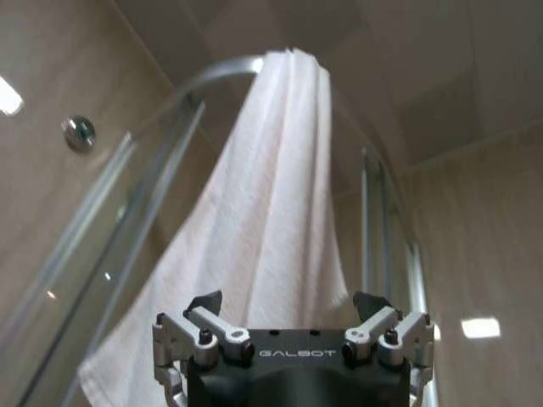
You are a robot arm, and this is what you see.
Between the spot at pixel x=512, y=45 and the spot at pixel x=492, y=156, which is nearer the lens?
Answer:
The spot at pixel x=512, y=45.
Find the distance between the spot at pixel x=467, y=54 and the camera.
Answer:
104.8 cm.
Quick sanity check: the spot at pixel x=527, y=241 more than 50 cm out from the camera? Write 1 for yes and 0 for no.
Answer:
1
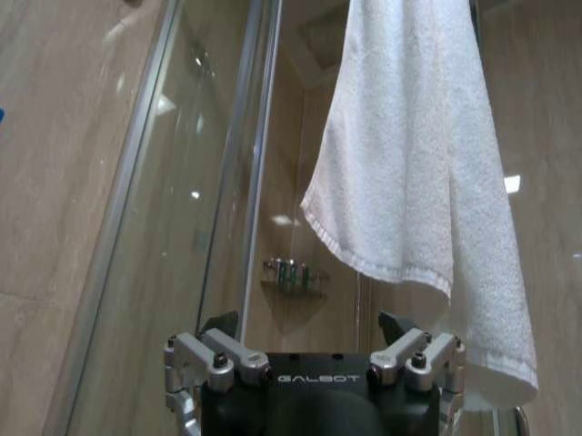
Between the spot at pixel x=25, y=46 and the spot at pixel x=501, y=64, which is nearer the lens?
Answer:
The spot at pixel x=25, y=46.
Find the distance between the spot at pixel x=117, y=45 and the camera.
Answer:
84.0 cm.
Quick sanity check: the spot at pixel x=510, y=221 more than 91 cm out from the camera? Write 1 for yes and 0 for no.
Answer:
0
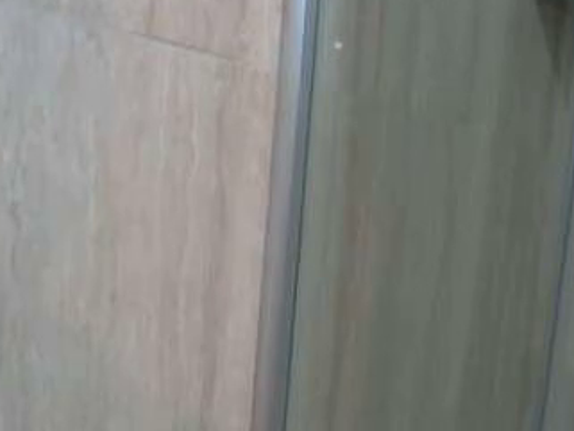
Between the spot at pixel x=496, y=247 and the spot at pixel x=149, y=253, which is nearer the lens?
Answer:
The spot at pixel x=496, y=247.
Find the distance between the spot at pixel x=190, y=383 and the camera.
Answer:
76.8 cm.
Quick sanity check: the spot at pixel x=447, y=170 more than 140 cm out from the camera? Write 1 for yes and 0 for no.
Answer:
0
